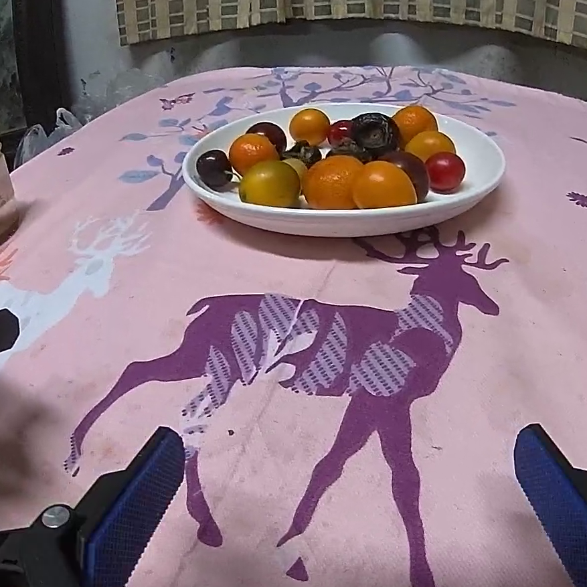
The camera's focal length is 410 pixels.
From the image, the width of the small orange fruit at (383,185) is estimated at 34mm.
Measured point to point, the small orange fruit at (383,185) and the dark fruit at (416,171) are 42mm apart.
Checking the white plate against the small orange fruit at (383,185), the one with less depth is the small orange fruit.
The range from the camera to the dark fruit at (416,171) is 252mm.
